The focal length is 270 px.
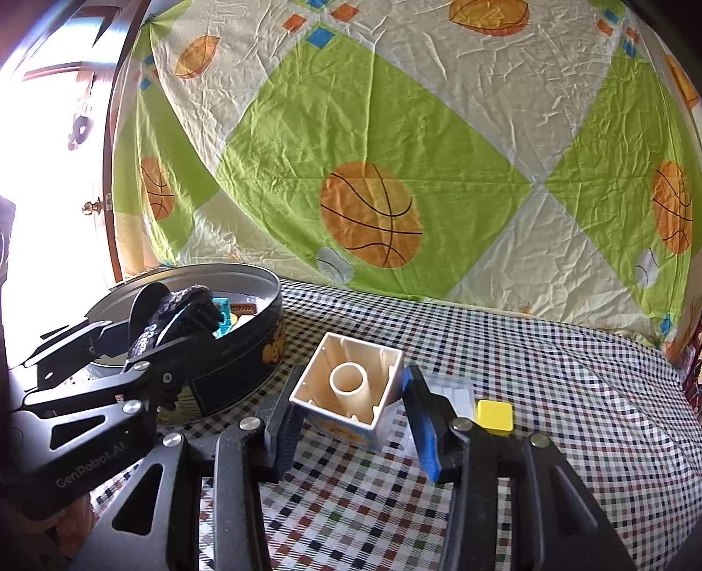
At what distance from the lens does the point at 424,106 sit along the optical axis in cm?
28.6

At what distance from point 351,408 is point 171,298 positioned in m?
0.113

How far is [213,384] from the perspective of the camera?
18.9 centimetres

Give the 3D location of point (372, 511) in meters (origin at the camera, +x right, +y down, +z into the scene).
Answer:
(0.012, 0.133, 0.133)

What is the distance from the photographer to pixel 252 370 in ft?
0.734

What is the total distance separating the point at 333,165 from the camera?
359mm

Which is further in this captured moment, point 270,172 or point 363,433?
point 270,172

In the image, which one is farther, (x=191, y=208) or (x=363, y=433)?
(x=191, y=208)

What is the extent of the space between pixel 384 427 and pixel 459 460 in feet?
0.112

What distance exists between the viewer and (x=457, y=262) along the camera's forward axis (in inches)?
14.76

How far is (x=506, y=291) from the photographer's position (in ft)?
1.218

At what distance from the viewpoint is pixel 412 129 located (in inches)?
12.06

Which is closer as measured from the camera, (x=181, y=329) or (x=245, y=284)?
(x=181, y=329)

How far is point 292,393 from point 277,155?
405 mm

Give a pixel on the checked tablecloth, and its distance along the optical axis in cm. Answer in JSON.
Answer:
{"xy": [571, 395], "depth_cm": 21.5}

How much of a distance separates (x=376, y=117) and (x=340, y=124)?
0.053m

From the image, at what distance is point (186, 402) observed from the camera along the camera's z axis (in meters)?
0.175

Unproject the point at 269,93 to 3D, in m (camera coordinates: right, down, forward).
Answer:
(-0.138, -0.341, 0.327)

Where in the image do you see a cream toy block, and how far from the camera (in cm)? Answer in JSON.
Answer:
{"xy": [351, 395], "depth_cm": 8.6}
